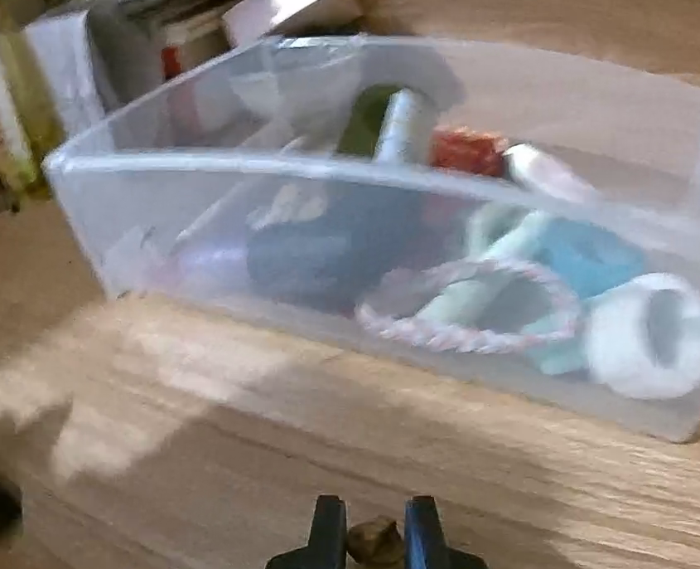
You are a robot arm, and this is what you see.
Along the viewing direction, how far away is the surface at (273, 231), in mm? roughly 159 mm
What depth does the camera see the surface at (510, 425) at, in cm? roughly 15.0 cm
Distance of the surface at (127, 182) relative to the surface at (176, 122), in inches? roughly 3.2 in
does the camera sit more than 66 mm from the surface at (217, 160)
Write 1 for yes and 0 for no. 1
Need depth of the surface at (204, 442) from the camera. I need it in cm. roughly 15.9 cm
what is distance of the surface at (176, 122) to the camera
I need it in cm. roughly 24.0 cm
